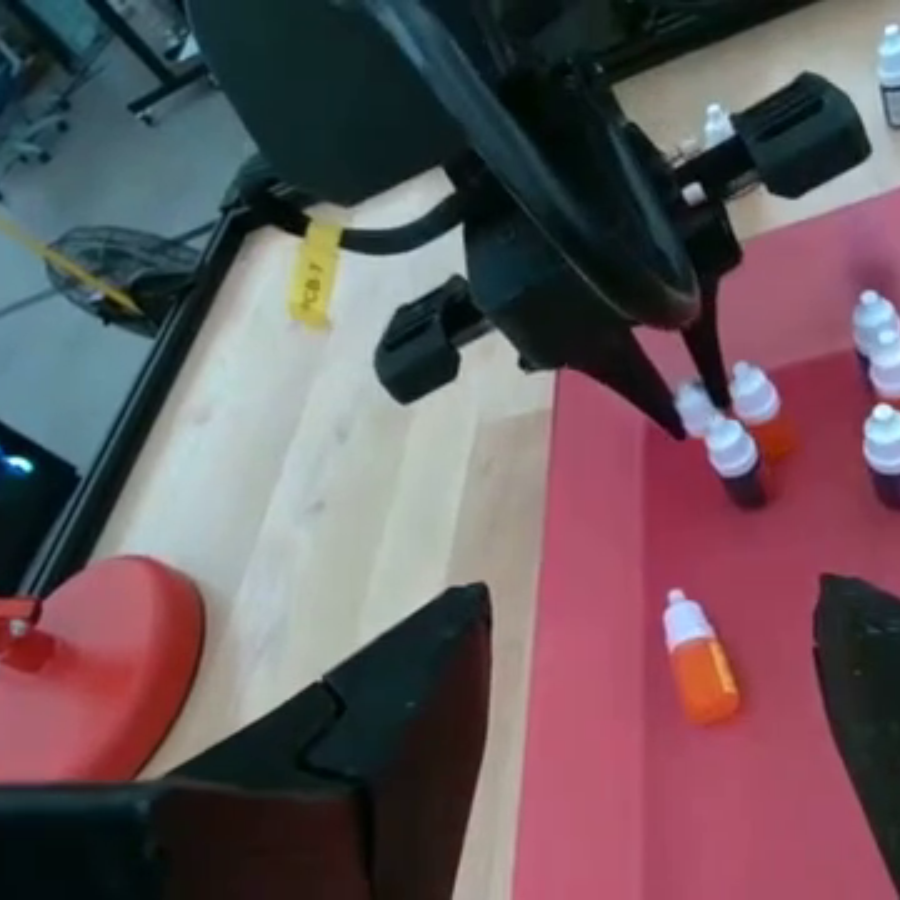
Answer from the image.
In a mirror-image copy of the picture, is the white cap at pixel x=891, y=436 farther right than the small food coloring bottle at pixel x=701, y=666?
=> no
Would lifting the white cap at pixel x=891, y=436 straight up in the picture leave it on the right side of the image?
=> yes
If the camera pans right, will the small food coloring bottle at pixel x=701, y=666 drift toward the middle of the frame?
=> yes
